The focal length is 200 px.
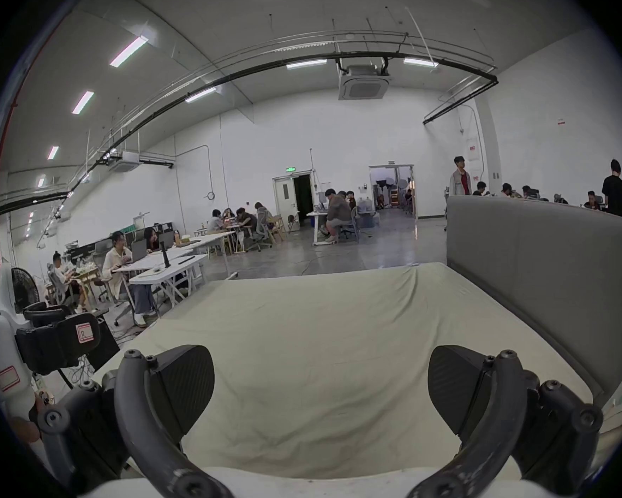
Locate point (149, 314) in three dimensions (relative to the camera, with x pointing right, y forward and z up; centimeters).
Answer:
(-206.5, 192.5, -81.6)

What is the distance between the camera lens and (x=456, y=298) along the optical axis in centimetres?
83.3

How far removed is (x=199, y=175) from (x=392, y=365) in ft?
29.592

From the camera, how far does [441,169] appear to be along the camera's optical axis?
20.043 feet

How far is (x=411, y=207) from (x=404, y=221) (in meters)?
0.979

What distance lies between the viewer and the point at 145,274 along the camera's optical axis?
1.163 m

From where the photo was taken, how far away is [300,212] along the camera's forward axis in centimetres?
747.4

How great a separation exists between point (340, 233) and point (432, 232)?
248.1cm

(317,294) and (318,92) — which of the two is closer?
(317,294)

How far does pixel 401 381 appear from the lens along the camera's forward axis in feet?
1.586

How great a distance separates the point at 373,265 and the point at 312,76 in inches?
248.47

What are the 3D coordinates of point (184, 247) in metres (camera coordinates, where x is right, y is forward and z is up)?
(-1.569, 2.187, 0.019)

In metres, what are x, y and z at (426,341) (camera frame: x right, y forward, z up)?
(0.432, 0.620, -0.350)

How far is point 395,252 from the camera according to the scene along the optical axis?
3.544 m

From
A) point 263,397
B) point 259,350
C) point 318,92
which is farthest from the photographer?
point 318,92

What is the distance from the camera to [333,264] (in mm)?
3360

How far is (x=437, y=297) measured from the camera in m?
0.896

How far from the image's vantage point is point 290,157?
6.739 metres

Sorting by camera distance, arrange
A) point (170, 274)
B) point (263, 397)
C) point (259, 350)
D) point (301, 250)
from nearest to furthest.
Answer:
1. point (263, 397)
2. point (259, 350)
3. point (170, 274)
4. point (301, 250)

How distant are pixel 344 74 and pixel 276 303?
13.117 feet

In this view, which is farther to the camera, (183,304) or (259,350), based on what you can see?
(183,304)

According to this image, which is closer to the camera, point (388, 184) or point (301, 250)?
point (301, 250)

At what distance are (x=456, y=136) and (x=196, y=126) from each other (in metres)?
10.692
